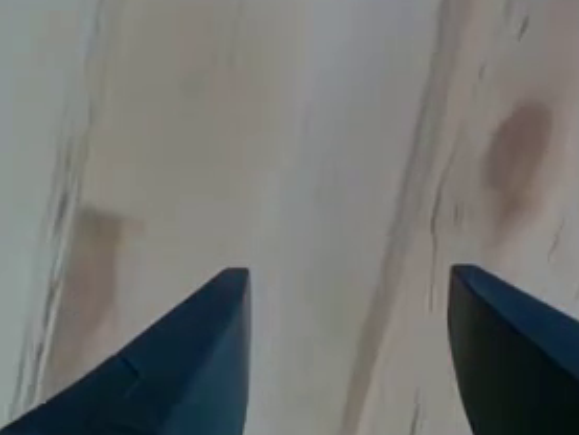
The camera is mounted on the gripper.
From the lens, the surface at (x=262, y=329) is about 7.3 inches away.
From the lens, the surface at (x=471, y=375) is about 3.8 inches away.
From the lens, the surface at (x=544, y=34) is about 7.0 inches away.
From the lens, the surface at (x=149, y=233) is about 6.9 inches away.
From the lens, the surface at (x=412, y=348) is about 7.6 inches away.
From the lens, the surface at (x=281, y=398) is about 7.5 inches away.
